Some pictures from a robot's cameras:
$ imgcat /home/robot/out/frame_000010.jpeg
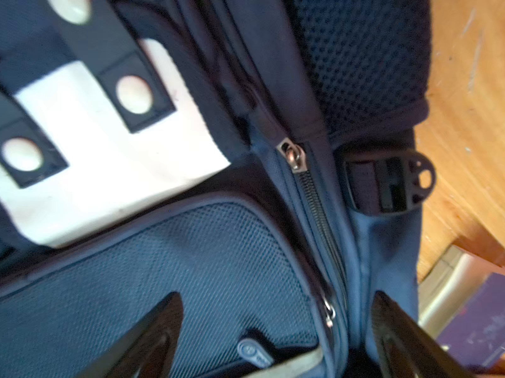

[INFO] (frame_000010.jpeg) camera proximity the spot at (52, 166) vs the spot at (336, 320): the spot at (52, 166)
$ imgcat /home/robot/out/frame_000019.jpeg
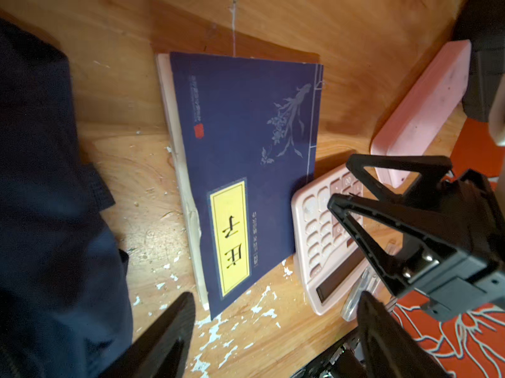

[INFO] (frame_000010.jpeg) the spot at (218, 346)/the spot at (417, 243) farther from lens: the spot at (218, 346)
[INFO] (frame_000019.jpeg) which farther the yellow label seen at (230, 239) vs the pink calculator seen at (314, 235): the pink calculator
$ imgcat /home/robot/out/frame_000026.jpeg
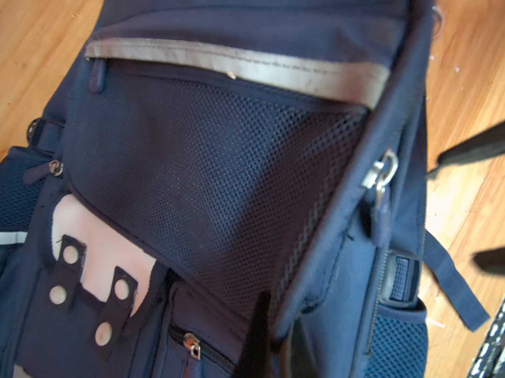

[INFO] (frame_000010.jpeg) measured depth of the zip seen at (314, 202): 0.105 metres
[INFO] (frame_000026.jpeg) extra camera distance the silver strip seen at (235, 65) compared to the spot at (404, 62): 0.025 metres
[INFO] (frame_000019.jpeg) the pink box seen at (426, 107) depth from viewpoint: 0.249 metres
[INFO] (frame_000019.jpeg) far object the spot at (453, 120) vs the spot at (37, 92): the spot at (453, 120)
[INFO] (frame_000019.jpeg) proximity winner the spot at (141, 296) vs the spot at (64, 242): the spot at (64, 242)
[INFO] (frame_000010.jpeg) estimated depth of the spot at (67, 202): 0.108 metres
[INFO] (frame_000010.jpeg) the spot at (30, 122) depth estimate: 0.094 metres
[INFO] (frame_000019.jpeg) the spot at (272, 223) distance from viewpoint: 0.207 metres
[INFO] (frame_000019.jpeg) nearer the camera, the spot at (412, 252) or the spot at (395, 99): the spot at (412, 252)
